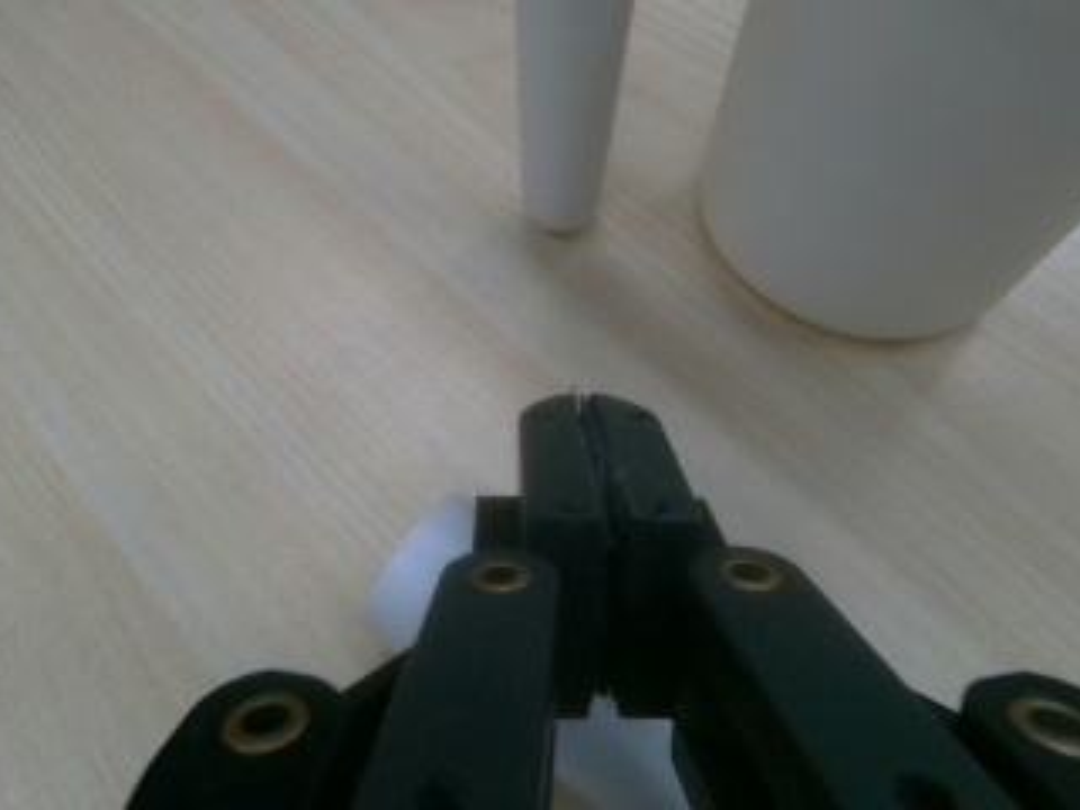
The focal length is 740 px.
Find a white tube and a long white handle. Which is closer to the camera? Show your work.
White tube: at (615, 750), depth ≈ 8.8 cm
Long white handle: at (575, 89), depth ≈ 12.9 cm
Compare the depths: 8.8 < 12.9
Closer: white tube
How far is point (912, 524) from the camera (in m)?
0.133
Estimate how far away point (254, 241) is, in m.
0.163
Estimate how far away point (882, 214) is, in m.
0.121
